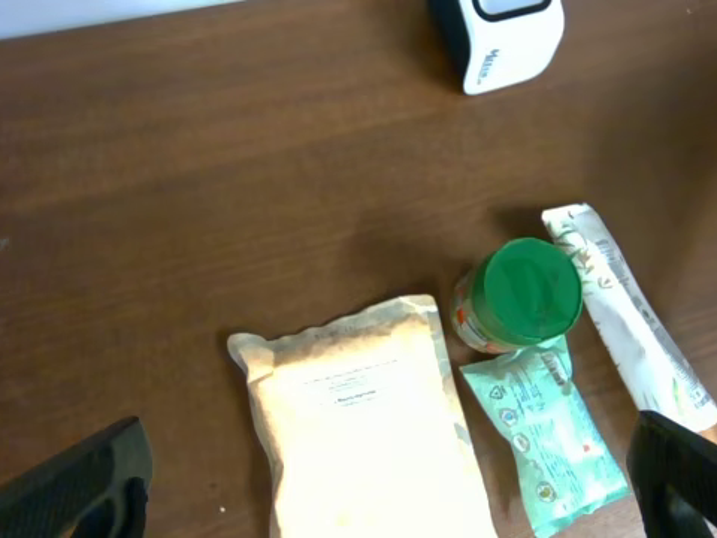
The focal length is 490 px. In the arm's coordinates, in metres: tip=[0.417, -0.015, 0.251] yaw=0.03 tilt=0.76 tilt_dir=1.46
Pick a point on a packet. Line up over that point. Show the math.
Packet: at (356, 405)
Where the gripper would land: (342, 423)
Error right in the image ≈ 0.008 m
Error up in the image ≈ 0.012 m
Image right, in the arm's axes = (cos(yaw), sin(yaw)) = (cos(0.03), sin(0.03)) = (1.000, 0.030)
Image up, in the arm's axes = (-sin(yaw), cos(yaw)) = (-0.030, 1.000)
Move = error right × image right + error up × image up = 0.008 × (1.000, 0.030) + 0.012 × (-0.030, 1.000) = (0.008, 0.012) m
Goal = tip + move = (0.417, -0.015) + (0.008, 0.012) = (0.425, -0.003) m
Distance to move = √(0.008² + 0.012²) = 0.014 m
Lined up already (within 0.02 m)? 0.014 < 0.02, so yes
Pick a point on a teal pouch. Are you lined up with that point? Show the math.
Teal pouch: at (572, 480)
Where the gripper would land: (342, 423)
Error right in the image ≈ 0.154 m
Error up in the image ≈ -0.035 m
Image right, in the arm's axes = (cos(yaw), sin(yaw)) = (cos(0.03), sin(0.03)) = (1.000, 0.030)
Image up, in the arm's axes = (-sin(yaw), cos(yaw)) = (-0.030, 1.000)
Move = error right × image right + error up × image up = 0.154 × (1.000, 0.030) + (-0.035) × (-0.030, 1.000) = (0.155, -0.030) m
Goal = tip + move = (0.417, -0.015) + (0.155, -0.030) = (0.572, -0.045) m
Distance to move = √(0.155² + (-0.030)²) = 0.158 m
Lined up (within 0.02 m)? 0.158 ≥ 0.02, so no
